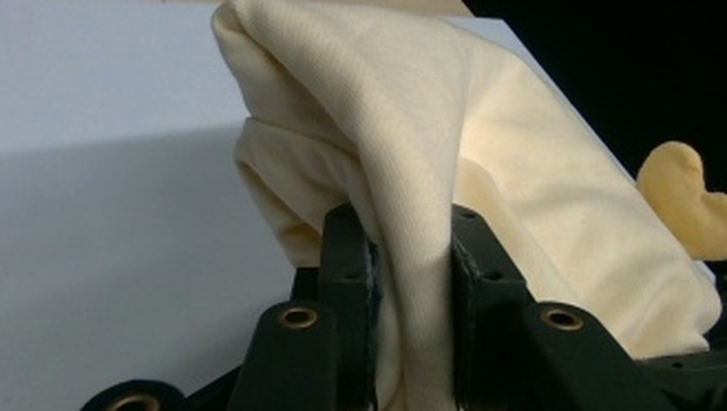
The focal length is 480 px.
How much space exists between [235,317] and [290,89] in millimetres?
129

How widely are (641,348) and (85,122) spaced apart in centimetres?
23.8

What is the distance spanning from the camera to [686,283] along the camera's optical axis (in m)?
0.16

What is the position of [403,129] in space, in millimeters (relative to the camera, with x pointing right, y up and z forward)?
(8, 15, 92)

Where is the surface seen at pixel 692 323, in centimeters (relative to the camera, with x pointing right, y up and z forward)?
(10.7, -3.8, 15.5)

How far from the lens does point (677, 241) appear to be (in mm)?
181

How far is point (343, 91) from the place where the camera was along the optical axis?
0.302 ft

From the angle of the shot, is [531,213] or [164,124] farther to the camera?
[164,124]

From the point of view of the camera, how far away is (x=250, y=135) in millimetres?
122

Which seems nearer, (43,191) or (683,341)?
(683,341)

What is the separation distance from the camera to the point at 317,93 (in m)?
0.10

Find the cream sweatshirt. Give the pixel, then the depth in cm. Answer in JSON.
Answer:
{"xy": [509, 169], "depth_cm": 16.7}

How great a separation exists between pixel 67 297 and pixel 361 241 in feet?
0.47

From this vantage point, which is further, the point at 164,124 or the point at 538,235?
the point at 164,124

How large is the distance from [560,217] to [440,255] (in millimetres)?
94

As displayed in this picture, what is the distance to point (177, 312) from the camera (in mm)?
195

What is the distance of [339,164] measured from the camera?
0.344 feet

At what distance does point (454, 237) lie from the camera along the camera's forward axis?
91 millimetres
